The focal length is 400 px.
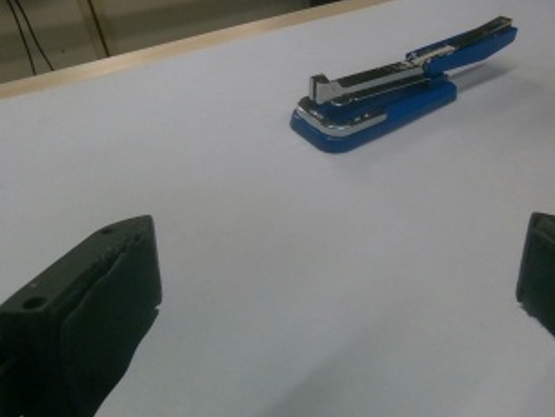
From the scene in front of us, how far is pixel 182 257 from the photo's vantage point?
20.2cm

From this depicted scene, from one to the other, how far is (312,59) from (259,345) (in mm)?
297

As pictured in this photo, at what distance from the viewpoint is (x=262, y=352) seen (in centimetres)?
16.2

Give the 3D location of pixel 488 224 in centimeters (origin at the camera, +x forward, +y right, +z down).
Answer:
(20.6, 11.4, 0.9)

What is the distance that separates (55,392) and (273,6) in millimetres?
1838

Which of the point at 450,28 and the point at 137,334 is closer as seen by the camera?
the point at 137,334

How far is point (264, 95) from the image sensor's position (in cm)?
32.6

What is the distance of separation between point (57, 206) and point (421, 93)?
0.851ft

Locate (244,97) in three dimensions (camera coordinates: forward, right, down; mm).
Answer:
(326, -26, -91)

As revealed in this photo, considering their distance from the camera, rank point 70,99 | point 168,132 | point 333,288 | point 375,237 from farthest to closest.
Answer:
point 70,99, point 168,132, point 375,237, point 333,288

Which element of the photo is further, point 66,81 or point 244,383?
point 66,81

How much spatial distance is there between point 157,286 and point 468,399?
4.80 inches

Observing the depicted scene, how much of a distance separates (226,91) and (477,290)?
0.814 feet

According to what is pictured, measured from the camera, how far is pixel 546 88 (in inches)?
12.48

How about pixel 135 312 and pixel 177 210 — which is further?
pixel 177 210

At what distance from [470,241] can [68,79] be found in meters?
0.42

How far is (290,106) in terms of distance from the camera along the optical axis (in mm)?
311

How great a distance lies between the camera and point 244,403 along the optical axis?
0.15 meters

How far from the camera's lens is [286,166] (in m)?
0.25

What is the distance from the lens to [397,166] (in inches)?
9.76

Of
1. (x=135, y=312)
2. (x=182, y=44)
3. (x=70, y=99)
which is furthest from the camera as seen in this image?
(x=182, y=44)

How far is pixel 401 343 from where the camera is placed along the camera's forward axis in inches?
6.31

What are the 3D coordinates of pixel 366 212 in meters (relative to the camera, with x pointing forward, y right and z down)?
(0.219, 0.050, 0.002)
